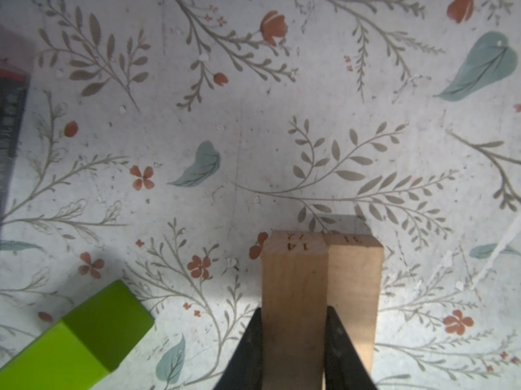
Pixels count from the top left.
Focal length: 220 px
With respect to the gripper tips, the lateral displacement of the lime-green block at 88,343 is 8.7 cm to the left.
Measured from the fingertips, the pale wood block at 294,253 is 3.4 cm away.
